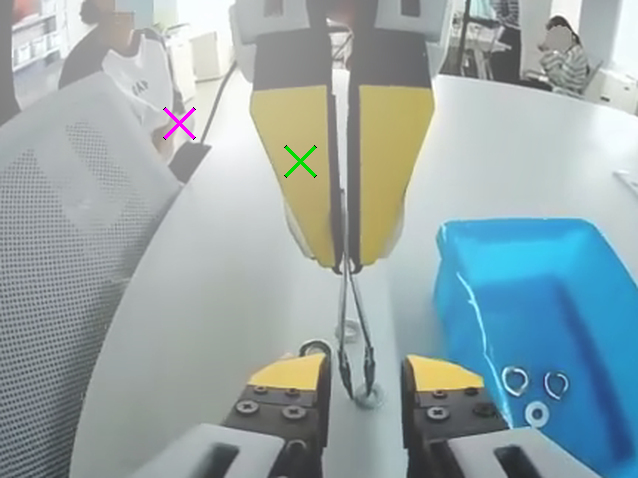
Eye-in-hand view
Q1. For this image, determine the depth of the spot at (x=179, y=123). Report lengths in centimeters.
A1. About 81.3 cm.

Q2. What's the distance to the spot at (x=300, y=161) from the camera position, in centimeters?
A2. About 7.5 cm.

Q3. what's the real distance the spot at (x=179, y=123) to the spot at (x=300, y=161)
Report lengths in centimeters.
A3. About 90.3 cm.

